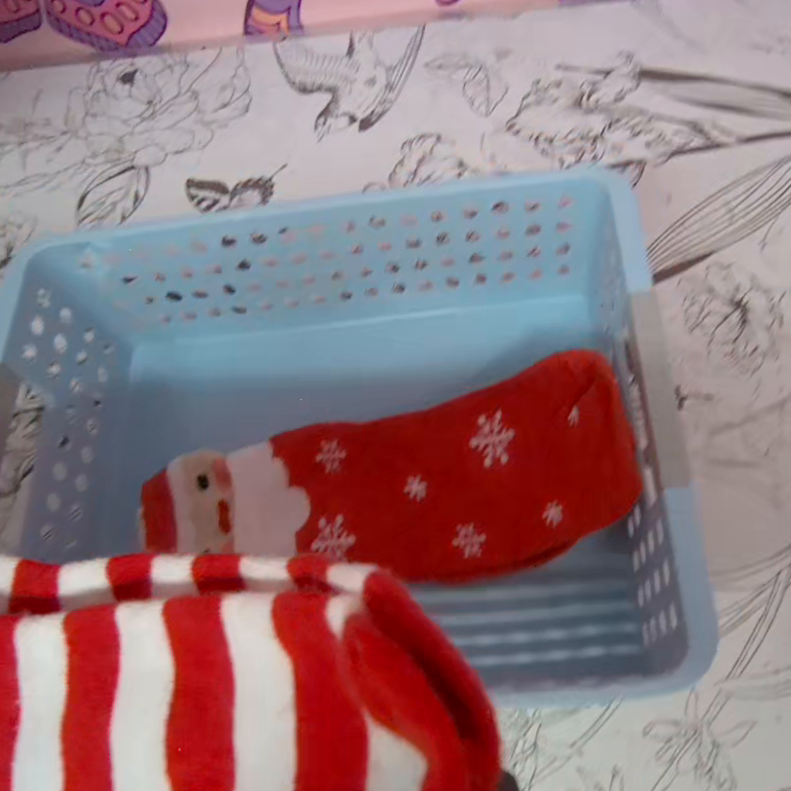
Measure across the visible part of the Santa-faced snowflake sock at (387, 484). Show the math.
Physical span ≈ 7.4 cm
Edge pixels: (371, 423), (413, 579)
Apparent span = sqrt((413 - 371)^2 + (579 - 423)^2) = 162 px
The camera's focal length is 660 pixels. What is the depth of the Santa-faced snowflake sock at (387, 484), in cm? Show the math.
Distance = focal length * physical span / apparent span = 660 * 7.4 / 162 = 30.1 cm
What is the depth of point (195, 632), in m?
0.130
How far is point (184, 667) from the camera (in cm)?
13.1
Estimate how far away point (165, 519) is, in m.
0.321
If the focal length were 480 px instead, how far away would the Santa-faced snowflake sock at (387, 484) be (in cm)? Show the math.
Distance = focal length * physical span / apparent span = 480 * 7.4 / 162 = 21.9 cm
